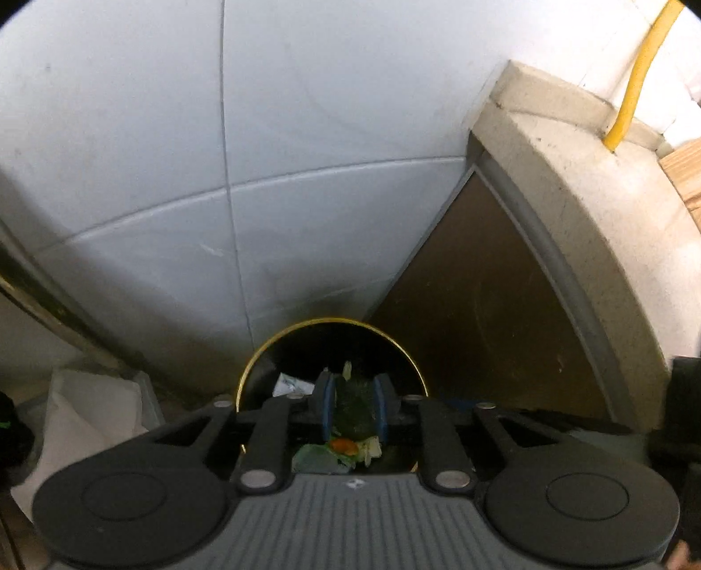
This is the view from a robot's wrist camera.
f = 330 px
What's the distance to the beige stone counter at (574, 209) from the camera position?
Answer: 19.1 centimeters
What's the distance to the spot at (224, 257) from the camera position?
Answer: 29.6 centimeters
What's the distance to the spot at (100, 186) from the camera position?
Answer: 16.8 centimeters
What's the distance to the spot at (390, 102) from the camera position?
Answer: 20.9 centimeters
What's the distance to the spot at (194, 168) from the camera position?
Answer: 19.8 centimeters
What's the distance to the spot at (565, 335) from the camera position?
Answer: 23.8 centimeters
